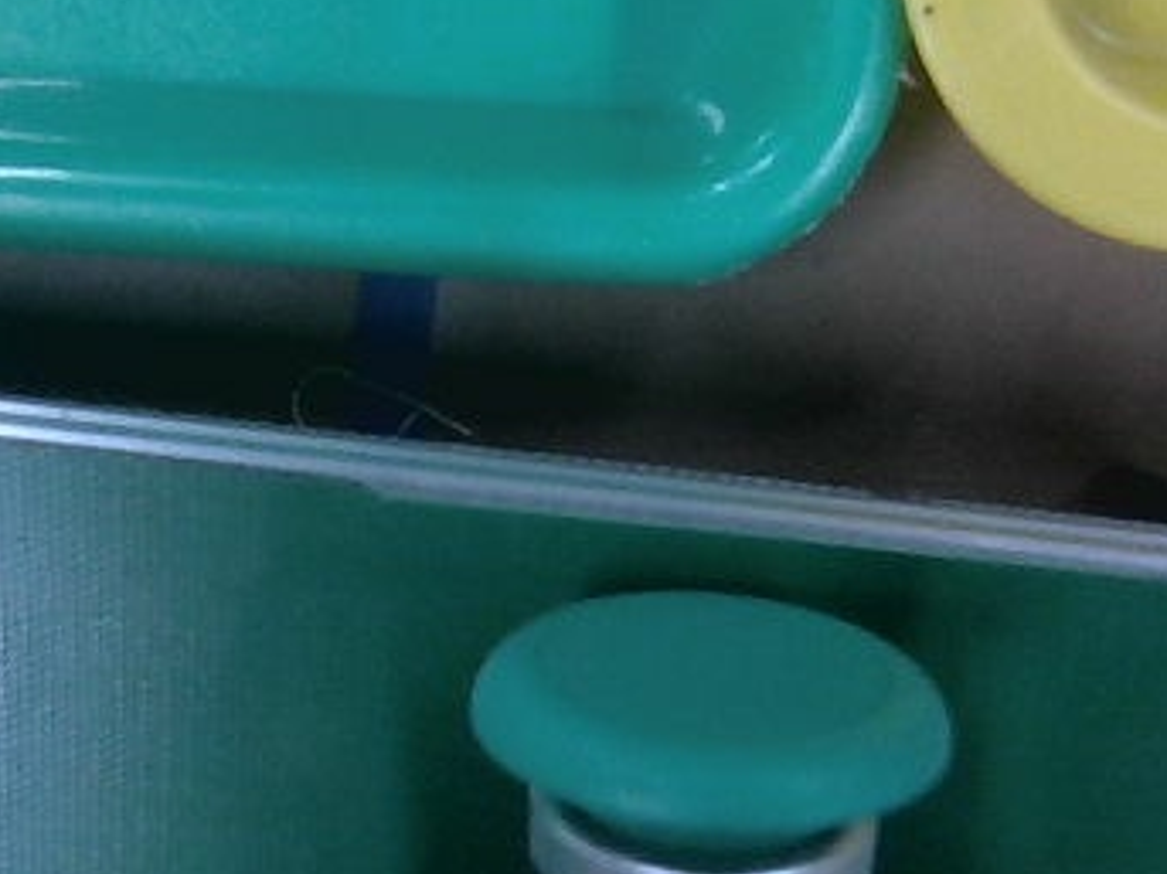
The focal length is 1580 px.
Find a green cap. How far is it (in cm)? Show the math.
Location: (705, 719)
Opposite edges: (474, 720), (947, 720)
Size in pixels = 947 - 474 = 473 px
True size ≈ 4.0 cm
Distance from the camera = focal length · true size / size in pixels = 1580 · 4.0 / 473 = 13.4 cm
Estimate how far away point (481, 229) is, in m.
0.182
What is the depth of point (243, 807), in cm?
15.2
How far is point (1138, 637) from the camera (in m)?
0.147
